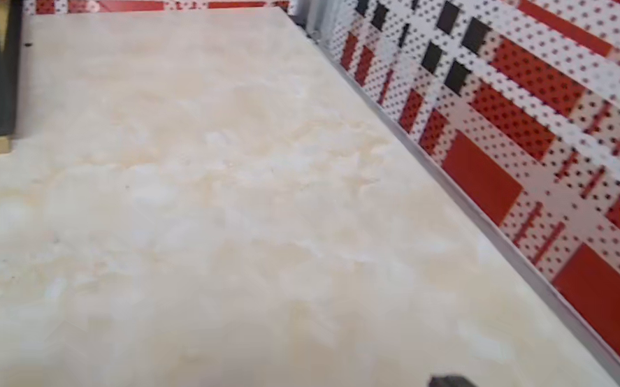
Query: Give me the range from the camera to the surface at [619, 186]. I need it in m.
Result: 0.322
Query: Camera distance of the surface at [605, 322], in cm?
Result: 33.9
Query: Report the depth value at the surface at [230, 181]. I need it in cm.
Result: 30.7
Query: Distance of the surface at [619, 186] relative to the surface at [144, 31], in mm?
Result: 381
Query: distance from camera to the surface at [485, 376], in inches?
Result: 10.1
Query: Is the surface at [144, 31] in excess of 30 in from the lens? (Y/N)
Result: N.
